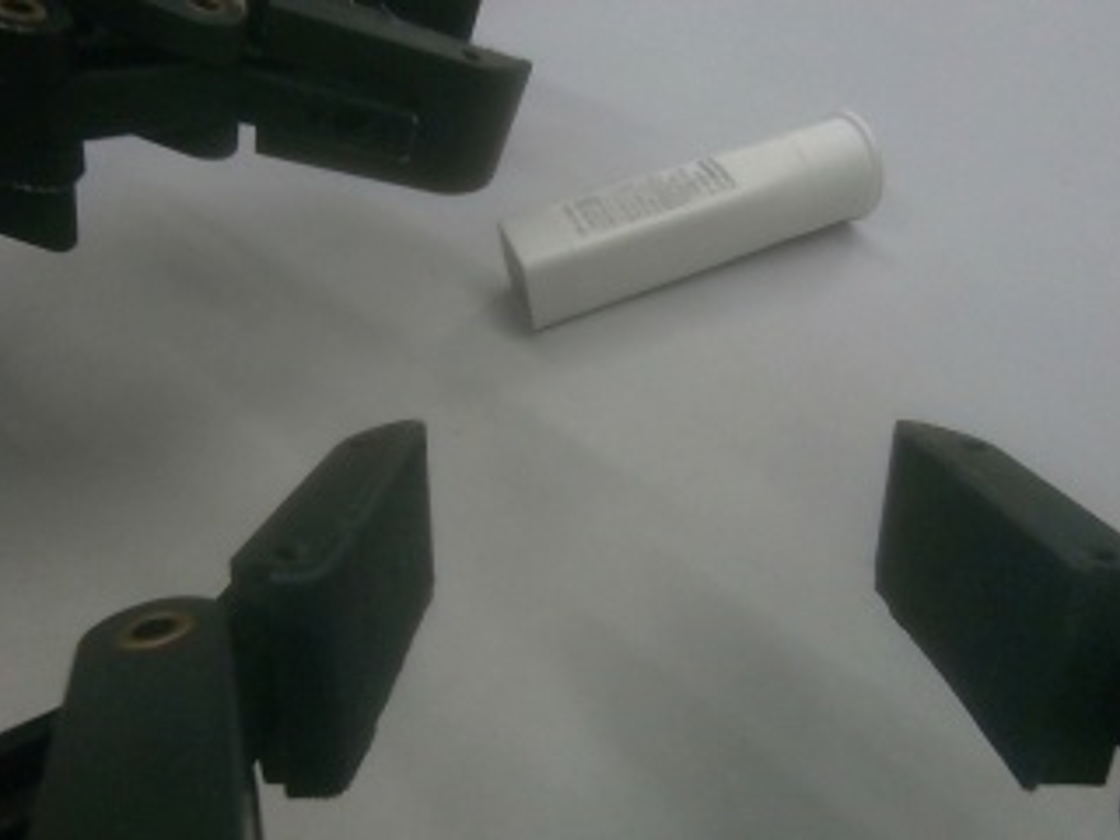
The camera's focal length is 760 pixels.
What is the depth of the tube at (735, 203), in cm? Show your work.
Actual size ≈ 9.0 cm
Edges: (514, 278), (879, 156)
Size in pixels = sqrt((879 - 514)^2 + (278 - 156)^2) = 385 px
Depth = focal length * actual size / size in pixels = 760 * 9.0 / 385 = 17.8 cm
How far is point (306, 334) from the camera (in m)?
0.18
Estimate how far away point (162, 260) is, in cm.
20.0
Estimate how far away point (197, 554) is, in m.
0.14
